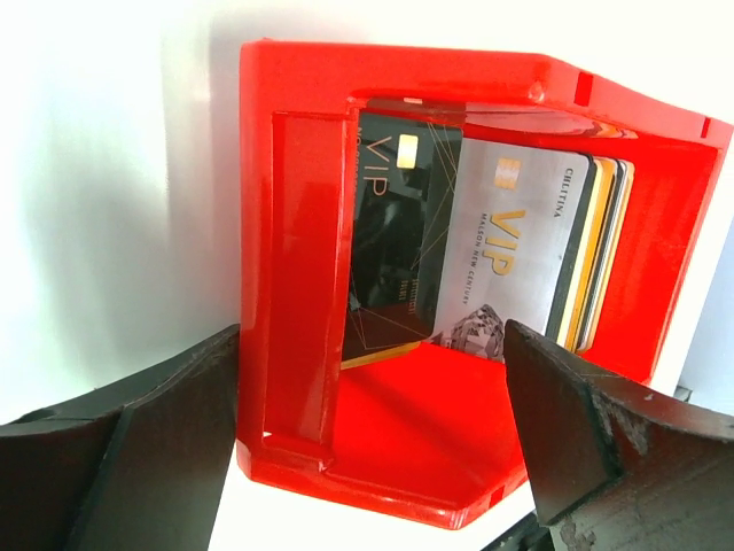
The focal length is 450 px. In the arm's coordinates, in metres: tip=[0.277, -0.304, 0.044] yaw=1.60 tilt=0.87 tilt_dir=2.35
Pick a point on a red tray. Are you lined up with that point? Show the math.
Red tray: pixel (408, 436)
Spot straight below the gripper: (348, 319)
Gap right in the picture ≈ -0.003 m
Gap up in the picture ≈ -0.028 m
Picture right, in the arm's axes = (cos(yaw), sin(yaw)) = (cos(1.60), sin(1.60)) = (-0.029, 1.000)
Picture up, in the arm's axes = (-sin(yaw), cos(yaw)) = (-1.000, -0.029)
Move = gap right × picture right + gap up × picture up = -0.003 × (-0.029, 1.000) + (-0.028) × (-1.000, -0.029) = (0.028, -0.002) m
New position = tip + move = (0.277, -0.304) + (0.028, -0.002) = (0.305, -0.306) m
Length of the move = √(0.028² + (-0.002)²) = 0.028 m
Lined up (within 0.02 m)? 0.028 ≥ 0.02, so no
